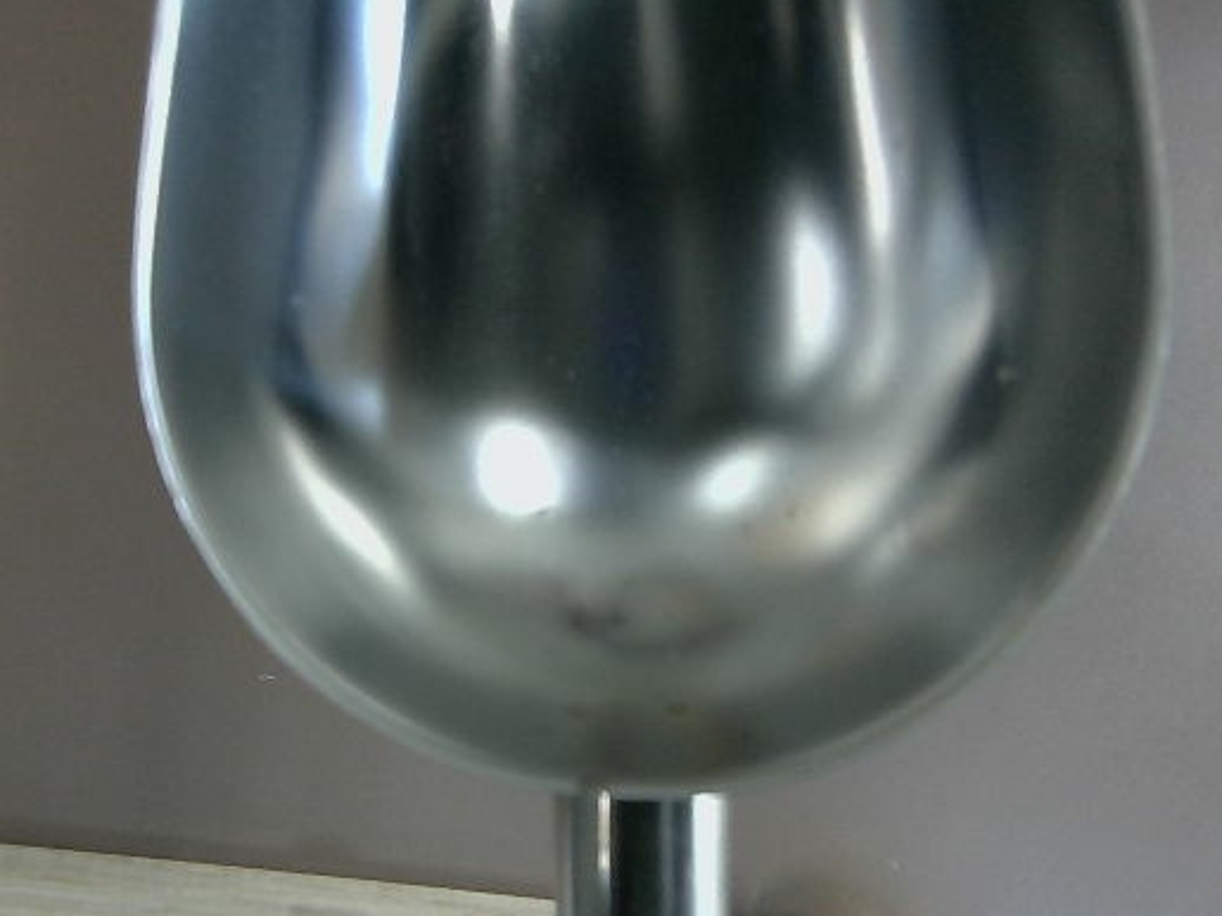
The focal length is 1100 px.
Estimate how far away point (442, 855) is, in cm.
47.0
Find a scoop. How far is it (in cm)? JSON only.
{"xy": [653, 338], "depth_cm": 11.2}
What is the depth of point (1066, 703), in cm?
49.3
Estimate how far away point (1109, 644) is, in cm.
48.3
